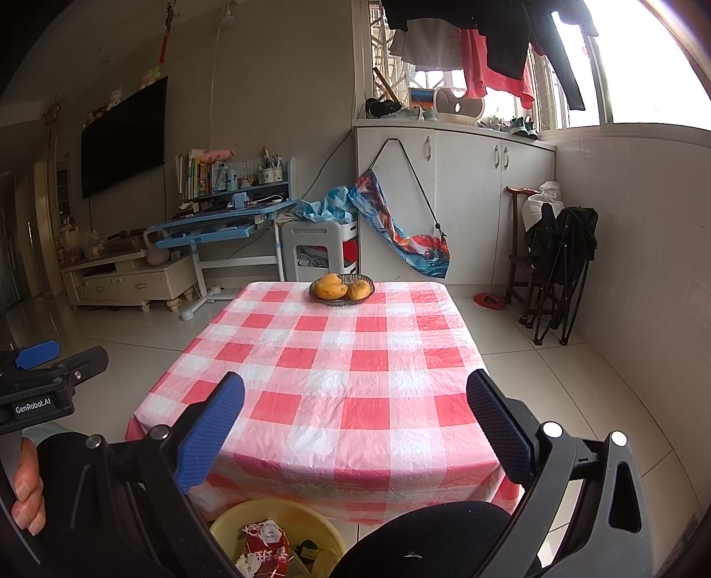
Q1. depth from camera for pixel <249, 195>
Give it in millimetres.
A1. Around 1462 mm

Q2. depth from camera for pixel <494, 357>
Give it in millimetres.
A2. Around 1042 mm

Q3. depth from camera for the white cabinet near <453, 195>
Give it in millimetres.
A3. Around 1295 mm

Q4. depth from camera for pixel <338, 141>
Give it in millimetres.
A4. Around 1395 mm

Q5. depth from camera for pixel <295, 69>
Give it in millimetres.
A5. Around 1191 mm

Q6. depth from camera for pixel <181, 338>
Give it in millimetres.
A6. Around 1213 mm

